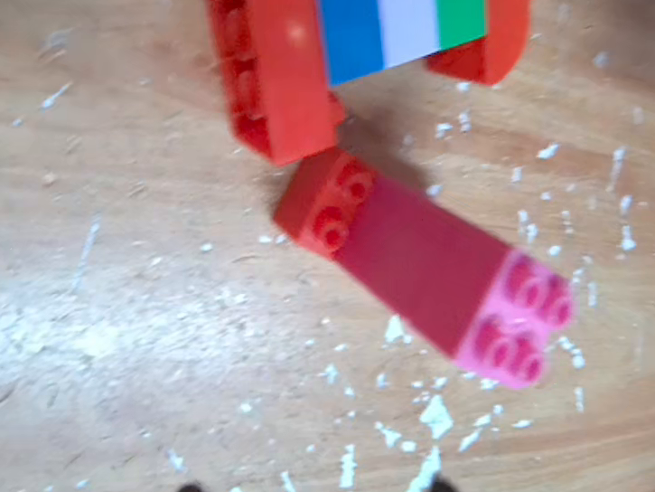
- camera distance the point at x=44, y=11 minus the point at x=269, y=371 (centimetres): -8
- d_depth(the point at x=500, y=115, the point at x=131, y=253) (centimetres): 6
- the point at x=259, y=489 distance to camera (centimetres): 24
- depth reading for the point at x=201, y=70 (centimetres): 17
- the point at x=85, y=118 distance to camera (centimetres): 16
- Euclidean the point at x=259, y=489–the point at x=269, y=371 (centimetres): 5
